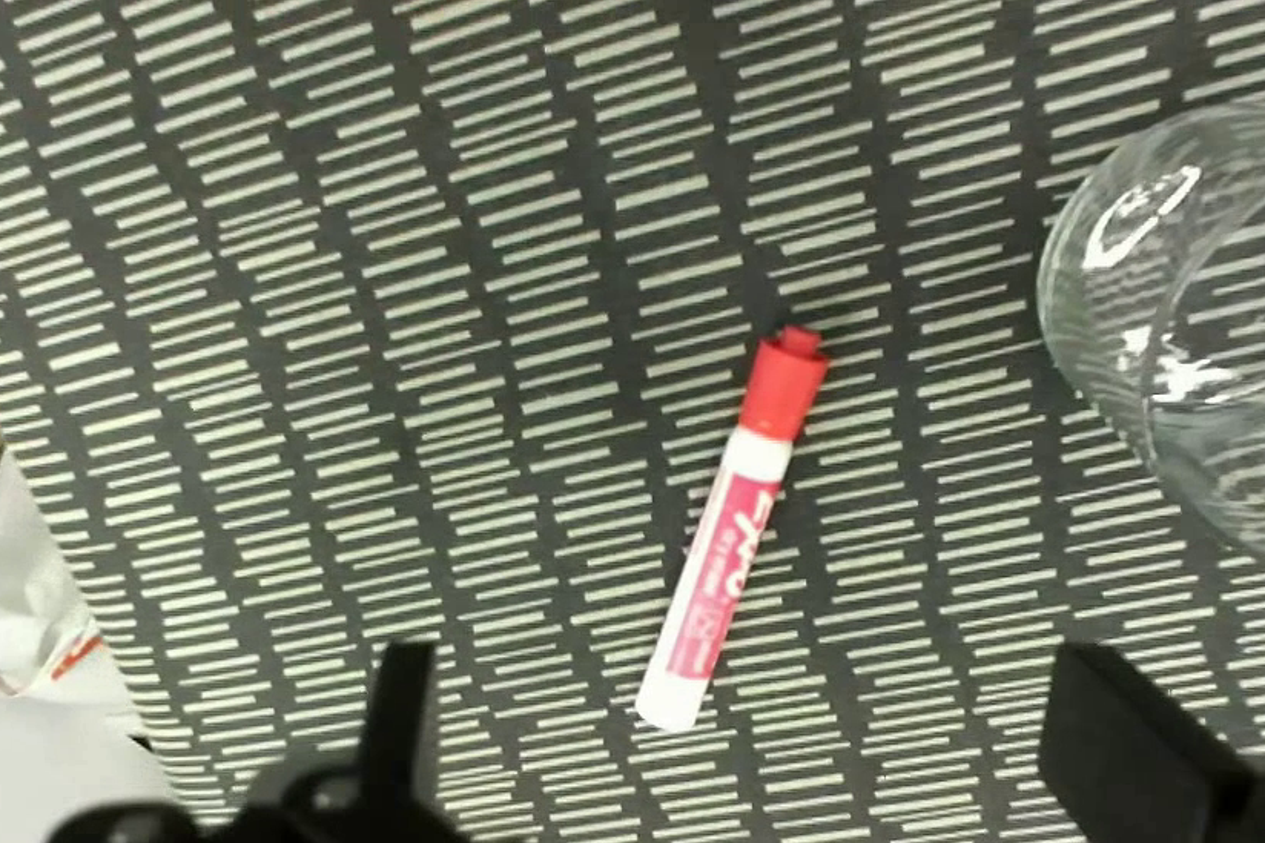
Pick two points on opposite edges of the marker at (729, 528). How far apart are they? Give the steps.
True size ≈ 12.6 cm
Edge pixels: (657, 728), (802, 328)
Apparent size = √((802 − 657)² + (728 − 328)²) = 425 px
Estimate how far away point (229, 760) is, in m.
0.38
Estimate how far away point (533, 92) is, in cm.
28.1
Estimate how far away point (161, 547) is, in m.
0.35
